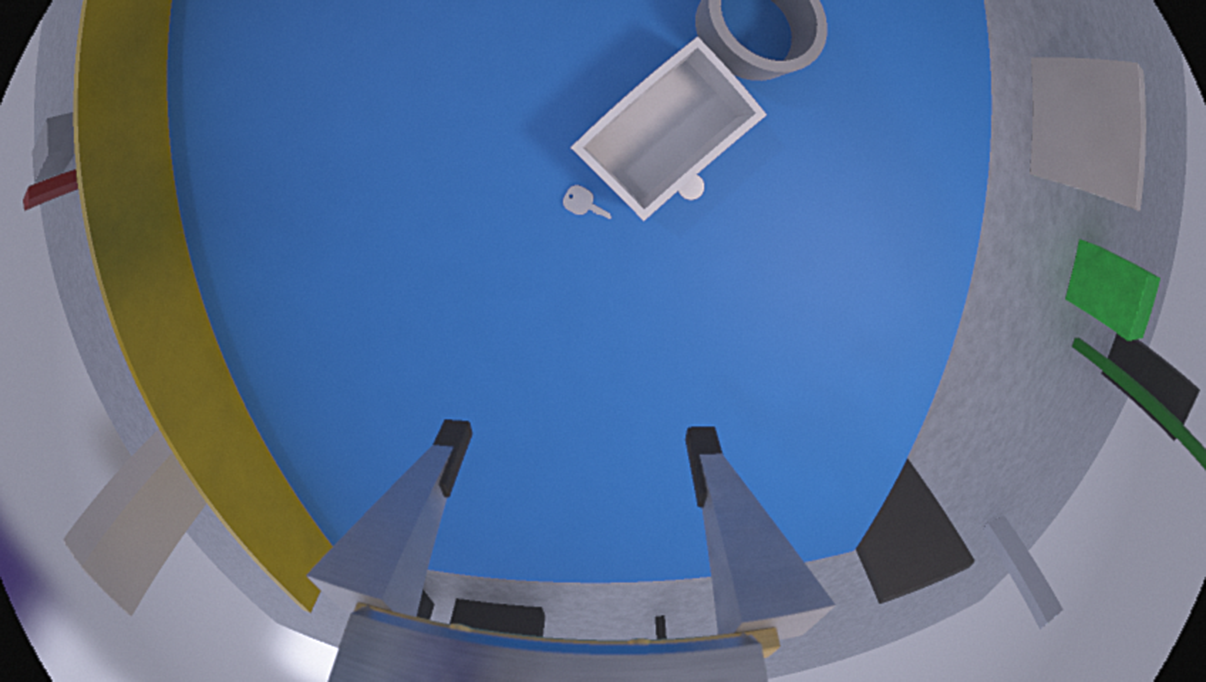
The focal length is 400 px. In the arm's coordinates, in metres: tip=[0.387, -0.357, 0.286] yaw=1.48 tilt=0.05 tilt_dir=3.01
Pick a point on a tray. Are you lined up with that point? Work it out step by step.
Tray: pixel (669, 128)
Going straight down, the gripper lands at: (596, 255)
Offset right in the image ≈ 0.057 m
Offset up in the image ≈ 0.110 m
Image right, in the arm's axes = (cos(yaw), sin(yaw)) = (cos(1.48), sin(1.48)) = (0.091, 0.996)
Image up, in the arm's axes = (-sin(yaw), cos(yaw)) = (-0.996, 0.091)
Move = offset right × image right + offset up × image up = 0.057 × (0.091, 0.996) + 0.110 × (-0.996, 0.091) = (-0.104, 0.067) m
Goal = tip + move = (0.387, -0.357) + (-0.104, 0.067) = (0.283, -0.290) m
Distance to move = √((-0.104)² + 0.067²) = 0.124 m
Lined up (within 0.02 m)? 0.124 ≥ 0.02, so no
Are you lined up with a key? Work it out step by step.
Key: pixel (582, 202)
Going straight down, the gripper lands at: (596, 255)
Offset right in the image ≈ -0.012 m
Offset up in the image ≈ 0.046 m
Image right, in the arm's axes = (cos(yaw), sin(yaw)) = (cos(1.48), sin(1.48)) = (0.091, 0.996)
Image up, in the arm's axes = (-sin(yaw), cos(yaw)) = (-0.996, 0.091)
Move = offset right × image right + offset up × image up = -0.012 × (0.091, 0.996) + 0.046 × (-0.996, 0.091) = (-0.047, -0.008) m
Goal = tip + move = (0.387, -0.357) + (-0.047, -0.008) = (0.340, -0.365) m
Distance to move = √((-0.047)² + (-0.008)²) = 0.048 m
Lined up (within 0.02 m)? 0.048 ≥ 0.02, so no
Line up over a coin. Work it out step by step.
Coin: pixel (693, 188)
Going straight down, the gripper lands at: (596, 255)
Offset right in the image ≈ 0.079 m
Offset up in the image ≈ 0.060 m
Image right, in the arm's axes = (cos(yaw), sin(yaw)) = (cos(1.48), sin(1.48)) = (0.091, 0.996)
Image up, in the arm's axes = (-sin(yaw), cos(yaw)) = (-0.996, 0.091)
Move = offset right × image right + offset up × image up = 0.079 × (0.091, 0.996) + 0.060 × (-0.996, 0.091) = (-0.053, 0.084) m
Goal = tip + move = (0.387, -0.357) + (-0.053, 0.084) = (0.334, -0.273) m
Distance to move = √((-0.053)² + 0.084²) = 0.099 m
Lined up before the move (within 0.02 m)? 0.099 ≥ 0.02, so no
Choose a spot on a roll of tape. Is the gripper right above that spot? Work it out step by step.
Roll of tape: pixel (757, 68)
Going straight down, the gripper lands at: (596, 255)
Offset right in the image ≈ 0.115 m
Offset up in the image ≈ 0.160 m
Image right, in the arm's axes = (cos(yaw), sin(yaw)) = (cos(1.48), sin(1.48)) = (0.091, 0.996)
Image up, in the arm's axes = (-sin(yaw), cos(yaw)) = (-0.996, 0.091)
Move = offset right × image right + offset up × image up = 0.115 × (0.091, 0.996) + 0.160 × (-0.996, 0.091) = (-0.149, 0.129) m
Goal = tip + move = (0.387, -0.357) + (-0.149, 0.129) = (0.238, -0.228) m
Distance to move = √((-0.149)² + 0.129²) = 0.197 m
Lined up (within 0.02 m)? 0.197 ≥ 0.02, so no
